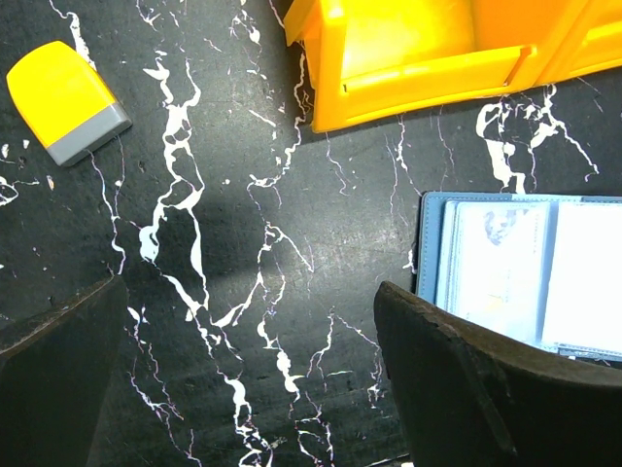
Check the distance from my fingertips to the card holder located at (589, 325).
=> 243 millimetres
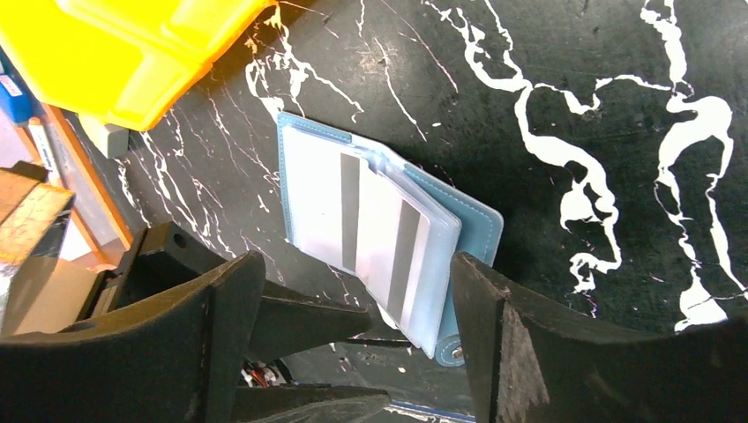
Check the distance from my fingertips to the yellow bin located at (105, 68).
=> 242 millimetres
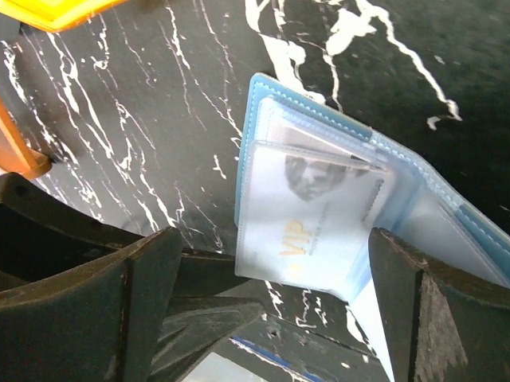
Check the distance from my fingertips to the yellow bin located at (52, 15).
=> 141 millimetres
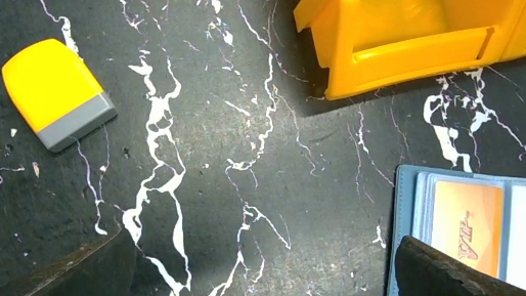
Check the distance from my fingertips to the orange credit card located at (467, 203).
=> 203 millimetres
